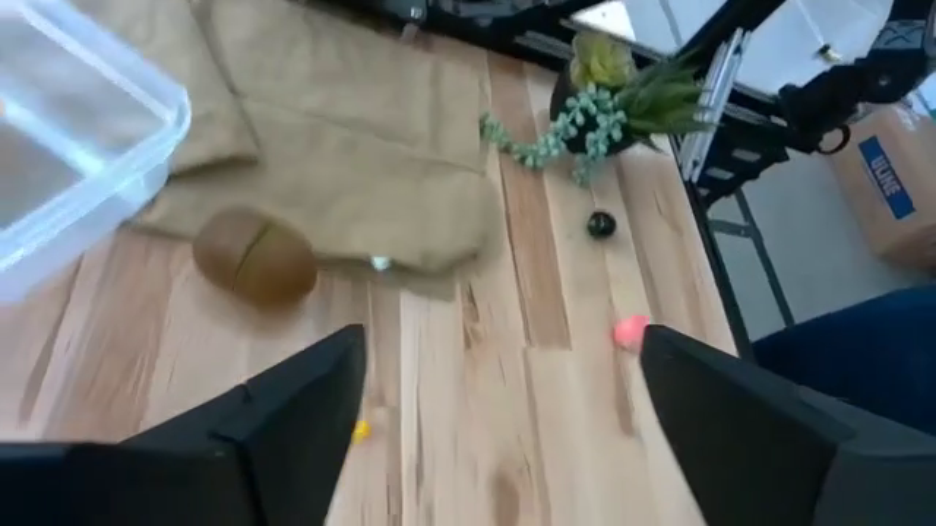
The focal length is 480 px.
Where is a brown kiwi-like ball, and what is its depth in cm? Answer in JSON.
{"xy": [252, 253], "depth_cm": 24.7}
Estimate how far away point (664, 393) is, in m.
0.097
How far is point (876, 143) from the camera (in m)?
2.594
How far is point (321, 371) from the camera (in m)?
0.079
